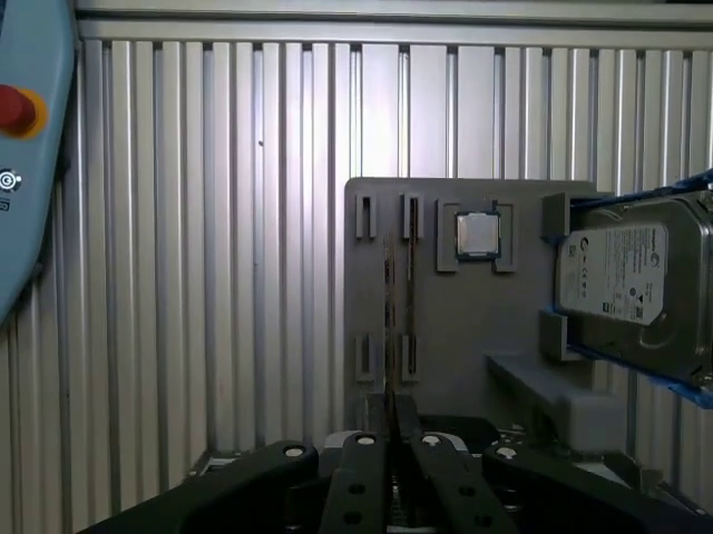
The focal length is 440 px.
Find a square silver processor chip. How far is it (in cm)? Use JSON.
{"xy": [479, 227], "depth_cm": 34.1}
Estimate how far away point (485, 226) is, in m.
0.341
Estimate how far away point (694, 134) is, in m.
0.365
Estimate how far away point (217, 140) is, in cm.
35.3
